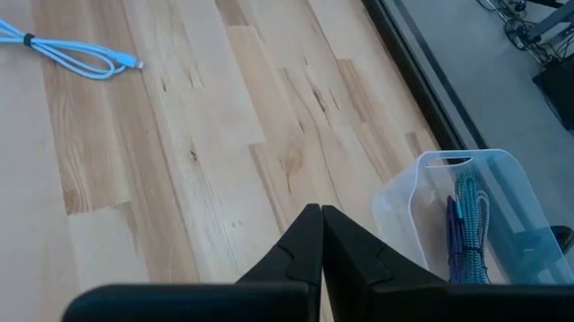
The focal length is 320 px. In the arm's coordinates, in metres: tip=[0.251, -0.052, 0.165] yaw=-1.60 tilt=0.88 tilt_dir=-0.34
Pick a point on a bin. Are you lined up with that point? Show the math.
Bin: pixel (527, 225)
Going straight down, the gripper lands at: (226, 279)
Gap right in the image ~ 0.297 m
Gap up in the image ~ 0.058 m
Image right, in the arm's axes = (cos(yaw), sin(yaw)) = (cos(-1.60), sin(-1.60)) = (-0.029, -1.000)
Image up, in the arm's axes = (-sin(yaw), cos(yaw)) = (1.000, -0.029)
Move = gap right * image right + gap up * image up = 0.297 * (-0.029, -1.000) + 0.058 * (1.000, -0.029) = (0.049, -0.299) m
Target = tip + move = (0.251, -0.052) + (0.049, -0.299) = (0.300, -0.351) m
Distance to move = sqrt(0.049**2 + (-0.299)**2) = 0.303 m
Lined up (within 0.02 m)? 0.303 >= 0.02, so no
